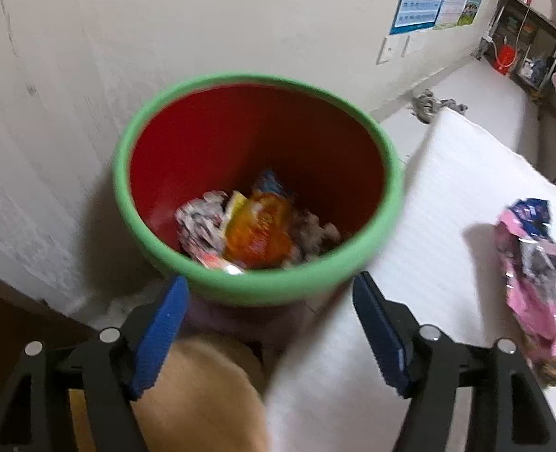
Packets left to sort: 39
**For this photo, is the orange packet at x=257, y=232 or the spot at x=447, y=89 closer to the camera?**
the orange packet at x=257, y=232

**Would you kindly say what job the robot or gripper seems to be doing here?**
It seems to be moving small wrapped items between the white surface and the round container.

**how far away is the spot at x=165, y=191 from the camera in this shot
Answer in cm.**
around 31.7 cm

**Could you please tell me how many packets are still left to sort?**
There are 39 packets left to sort.

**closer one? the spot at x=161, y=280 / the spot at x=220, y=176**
the spot at x=220, y=176

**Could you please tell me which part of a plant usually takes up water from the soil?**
The roots usually take up water from the soil.

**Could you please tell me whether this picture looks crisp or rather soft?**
The picture looks rather soft, with fine details blurred.

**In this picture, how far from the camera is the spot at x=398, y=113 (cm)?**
around 105.5 cm

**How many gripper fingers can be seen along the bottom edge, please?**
Two gripper fingers

